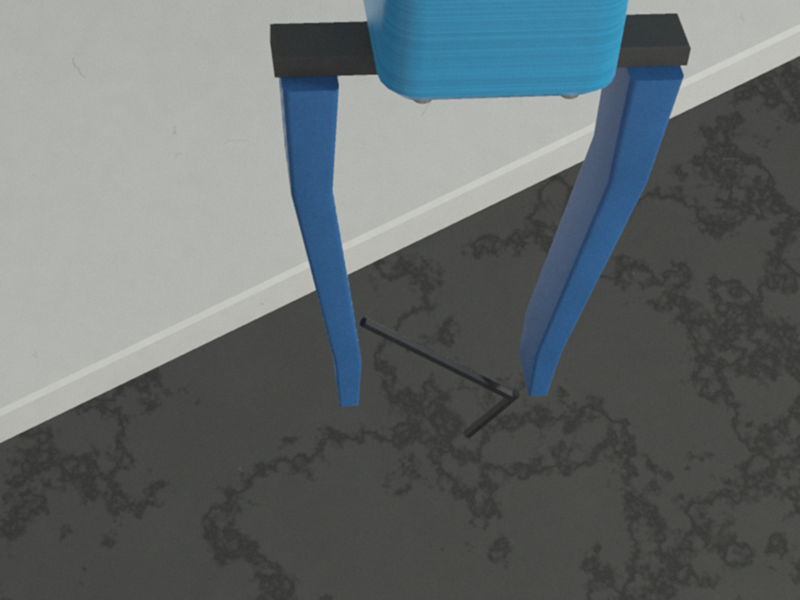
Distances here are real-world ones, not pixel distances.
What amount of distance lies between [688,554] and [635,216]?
30.7 cm

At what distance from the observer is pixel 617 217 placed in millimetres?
472

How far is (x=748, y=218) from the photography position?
5.431 feet

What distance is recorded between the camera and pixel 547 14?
400 mm

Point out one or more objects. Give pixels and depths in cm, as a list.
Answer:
- hex key [453, 367]: 51.8 cm

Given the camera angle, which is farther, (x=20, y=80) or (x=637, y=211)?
(x=637, y=211)

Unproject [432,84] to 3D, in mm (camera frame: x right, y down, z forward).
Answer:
(7, -47, 410)

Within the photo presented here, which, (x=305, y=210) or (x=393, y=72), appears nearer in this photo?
(x=393, y=72)

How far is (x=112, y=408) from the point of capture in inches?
62.71

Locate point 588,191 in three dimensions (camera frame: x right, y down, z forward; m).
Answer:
(0.048, -0.028, 0.477)

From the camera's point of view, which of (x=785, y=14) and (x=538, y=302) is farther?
(x=785, y=14)

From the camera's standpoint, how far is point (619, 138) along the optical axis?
0.452m

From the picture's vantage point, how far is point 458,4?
1.297ft

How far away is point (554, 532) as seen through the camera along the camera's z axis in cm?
155.6

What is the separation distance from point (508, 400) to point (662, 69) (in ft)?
0.414

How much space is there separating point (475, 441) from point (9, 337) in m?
0.921

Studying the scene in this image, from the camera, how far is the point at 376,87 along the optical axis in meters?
0.729

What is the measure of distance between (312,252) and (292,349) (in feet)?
3.765
